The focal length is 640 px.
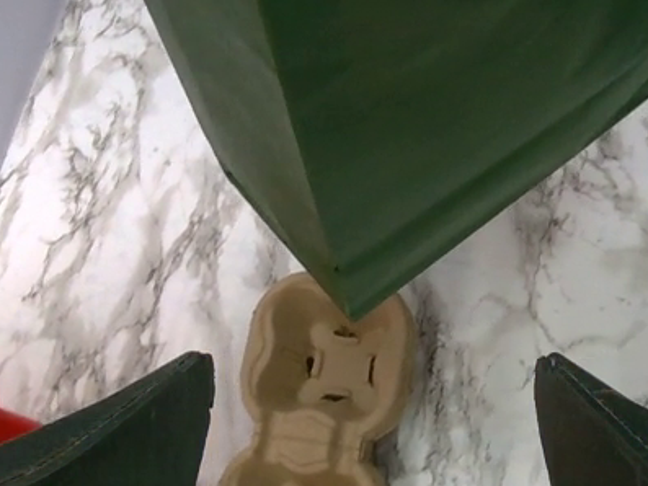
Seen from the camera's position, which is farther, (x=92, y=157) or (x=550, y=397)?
(x=92, y=157)

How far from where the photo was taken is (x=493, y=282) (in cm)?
44.0

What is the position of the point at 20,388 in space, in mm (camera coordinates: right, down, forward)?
(-247, 120, 543)

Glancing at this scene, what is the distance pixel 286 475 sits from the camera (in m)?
0.395

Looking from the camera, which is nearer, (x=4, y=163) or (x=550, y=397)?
(x=550, y=397)

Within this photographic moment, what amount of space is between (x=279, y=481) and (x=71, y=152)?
383mm

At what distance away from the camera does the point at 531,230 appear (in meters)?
0.445

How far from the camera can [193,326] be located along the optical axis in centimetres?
50.9

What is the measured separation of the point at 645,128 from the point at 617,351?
0.552 ft

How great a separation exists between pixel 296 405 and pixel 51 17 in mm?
512

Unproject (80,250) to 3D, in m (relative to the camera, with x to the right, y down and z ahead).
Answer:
(-0.208, 0.007, 0.579)

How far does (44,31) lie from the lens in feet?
2.296

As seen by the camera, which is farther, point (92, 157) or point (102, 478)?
point (92, 157)

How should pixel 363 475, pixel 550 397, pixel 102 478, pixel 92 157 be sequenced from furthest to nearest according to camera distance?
pixel 92 157 > pixel 363 475 > pixel 550 397 > pixel 102 478

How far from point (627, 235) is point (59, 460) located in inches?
16.27

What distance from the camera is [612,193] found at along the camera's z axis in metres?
0.435

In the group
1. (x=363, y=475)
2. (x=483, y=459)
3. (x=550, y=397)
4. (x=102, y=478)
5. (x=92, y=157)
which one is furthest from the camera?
(x=92, y=157)

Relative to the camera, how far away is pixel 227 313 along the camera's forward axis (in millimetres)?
504

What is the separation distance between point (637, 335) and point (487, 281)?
0.106m

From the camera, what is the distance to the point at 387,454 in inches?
16.49

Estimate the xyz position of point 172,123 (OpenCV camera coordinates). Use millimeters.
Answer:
(-134, -106, 600)

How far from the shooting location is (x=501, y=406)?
1.329 ft

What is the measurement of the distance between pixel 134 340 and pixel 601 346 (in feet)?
1.161
